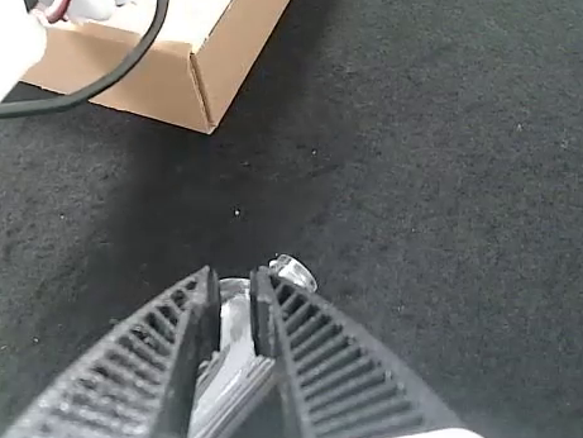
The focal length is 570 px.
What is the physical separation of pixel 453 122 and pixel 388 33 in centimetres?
6.1

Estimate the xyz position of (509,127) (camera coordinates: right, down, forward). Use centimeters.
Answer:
(9.3, -3.9, 24.6)

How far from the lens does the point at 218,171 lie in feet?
0.809

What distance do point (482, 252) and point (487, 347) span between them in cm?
3.6

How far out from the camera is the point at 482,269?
21.5 centimetres

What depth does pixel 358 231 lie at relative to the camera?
0.745ft

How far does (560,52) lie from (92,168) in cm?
21.9

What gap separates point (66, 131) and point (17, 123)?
0.087 feet

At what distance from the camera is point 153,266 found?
0.227 meters

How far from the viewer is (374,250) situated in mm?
222

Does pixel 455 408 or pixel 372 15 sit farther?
pixel 372 15

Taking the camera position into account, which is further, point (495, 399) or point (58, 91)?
point (58, 91)

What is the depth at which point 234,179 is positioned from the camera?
0.244m

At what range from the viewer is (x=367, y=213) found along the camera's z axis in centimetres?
23.1

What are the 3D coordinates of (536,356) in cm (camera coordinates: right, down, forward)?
(8.4, 4.7, 19.8)

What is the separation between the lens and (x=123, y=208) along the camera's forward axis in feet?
0.792

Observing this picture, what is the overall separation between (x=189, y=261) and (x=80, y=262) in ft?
0.147

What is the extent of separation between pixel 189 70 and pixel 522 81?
148 millimetres

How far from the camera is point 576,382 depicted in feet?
0.634

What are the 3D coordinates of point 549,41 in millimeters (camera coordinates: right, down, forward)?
(120, -83, 267)

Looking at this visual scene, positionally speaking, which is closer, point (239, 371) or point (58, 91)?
point (239, 371)
